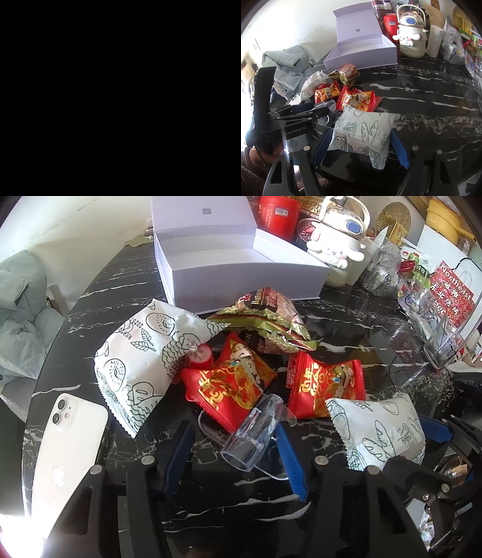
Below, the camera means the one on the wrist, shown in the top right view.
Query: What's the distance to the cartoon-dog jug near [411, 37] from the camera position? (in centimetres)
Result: 18.4 cm
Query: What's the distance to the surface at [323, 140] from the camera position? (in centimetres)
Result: 8.7 cm
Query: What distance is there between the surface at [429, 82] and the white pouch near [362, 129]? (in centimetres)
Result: 20.7 cm
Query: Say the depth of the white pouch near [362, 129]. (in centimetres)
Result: 10.7 cm
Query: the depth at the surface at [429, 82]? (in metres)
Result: 0.185 m
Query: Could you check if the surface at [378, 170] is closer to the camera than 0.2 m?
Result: yep
